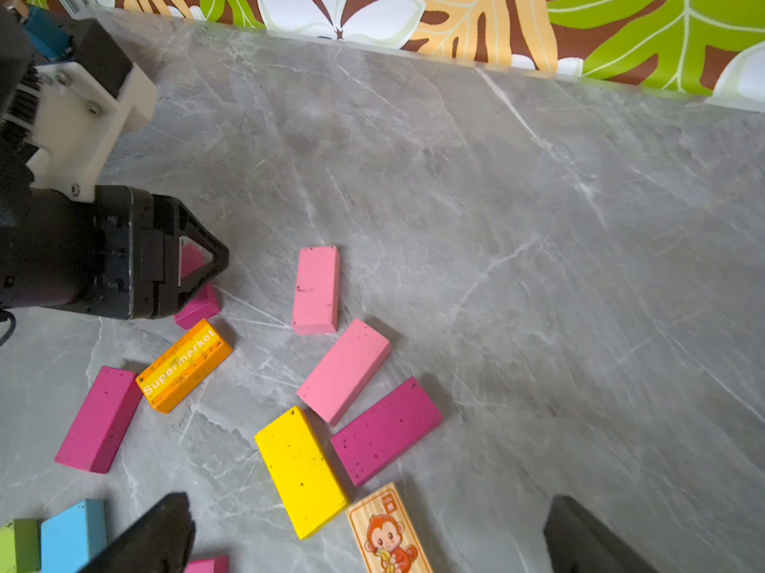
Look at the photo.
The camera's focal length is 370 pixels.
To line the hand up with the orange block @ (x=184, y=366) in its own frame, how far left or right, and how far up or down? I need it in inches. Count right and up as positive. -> -4.9, -2.2
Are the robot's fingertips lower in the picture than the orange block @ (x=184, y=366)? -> yes
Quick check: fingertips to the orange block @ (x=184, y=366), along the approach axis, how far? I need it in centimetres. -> 14.1
